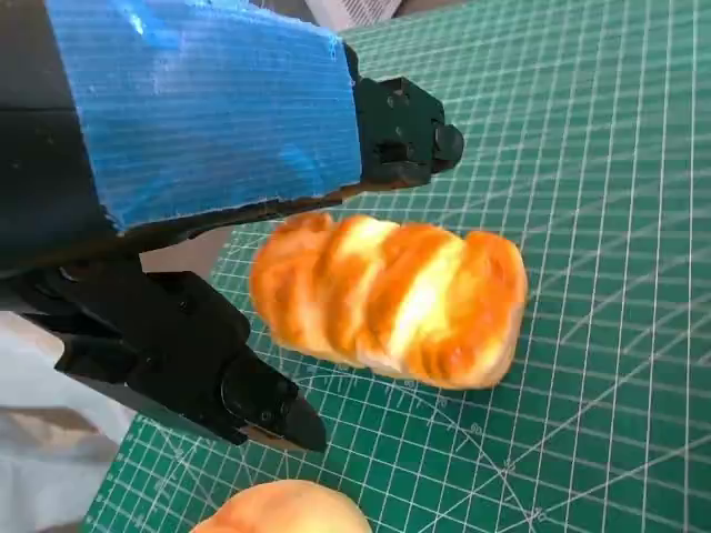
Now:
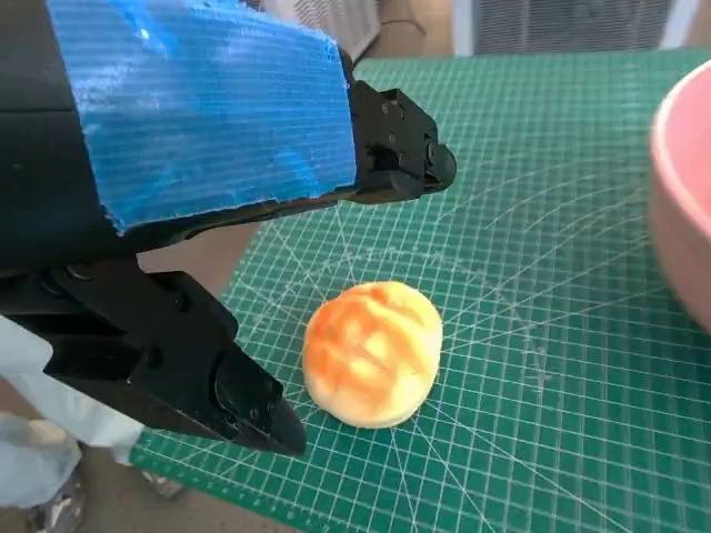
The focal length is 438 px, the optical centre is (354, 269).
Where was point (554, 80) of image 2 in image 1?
[619, 20]
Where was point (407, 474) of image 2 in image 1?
out of view
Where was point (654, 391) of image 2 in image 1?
out of view
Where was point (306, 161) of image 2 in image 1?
moved
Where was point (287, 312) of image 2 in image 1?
[195, 480]
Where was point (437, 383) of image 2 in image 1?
out of view
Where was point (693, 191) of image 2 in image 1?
out of view
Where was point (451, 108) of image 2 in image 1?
[449, 97]
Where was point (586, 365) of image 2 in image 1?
out of view
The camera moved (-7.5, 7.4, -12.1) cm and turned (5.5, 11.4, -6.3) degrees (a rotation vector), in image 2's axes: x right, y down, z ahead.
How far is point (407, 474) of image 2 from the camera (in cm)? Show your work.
Match in image 1: out of view, so can't triangulate
Depth by eye ~ 21.2 cm
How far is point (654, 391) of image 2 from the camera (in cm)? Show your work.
Match in image 1: out of view, so can't triangulate
Depth by eye ~ 21.1 cm
